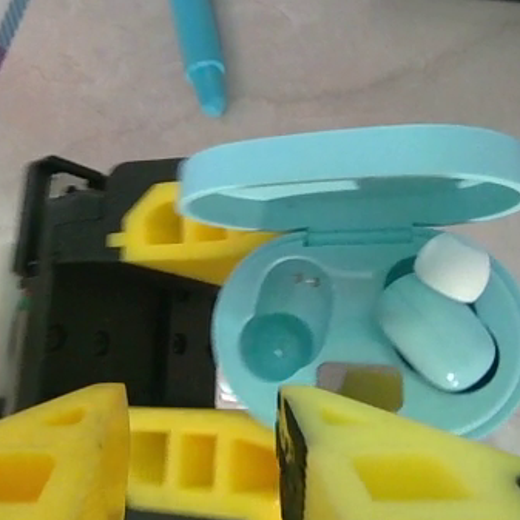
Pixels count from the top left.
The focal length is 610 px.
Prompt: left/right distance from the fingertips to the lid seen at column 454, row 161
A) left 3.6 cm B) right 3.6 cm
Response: B

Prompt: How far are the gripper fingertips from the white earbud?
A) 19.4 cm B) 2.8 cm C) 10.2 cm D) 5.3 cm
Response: D

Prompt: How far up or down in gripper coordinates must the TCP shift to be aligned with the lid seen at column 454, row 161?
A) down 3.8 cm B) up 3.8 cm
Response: B

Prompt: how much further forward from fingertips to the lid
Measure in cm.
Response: 1.1 cm.

